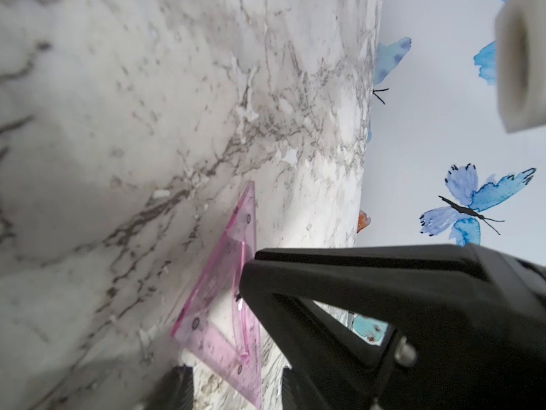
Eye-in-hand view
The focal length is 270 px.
- farther of the spot at pixel (44,279) and the spot at pixel (143,398): the spot at pixel (143,398)
- closer one (the spot at pixel (517,243), the spot at pixel (167,17)): the spot at pixel (167,17)
- the spot at pixel (168,231) distance to camera: 8.1 cm
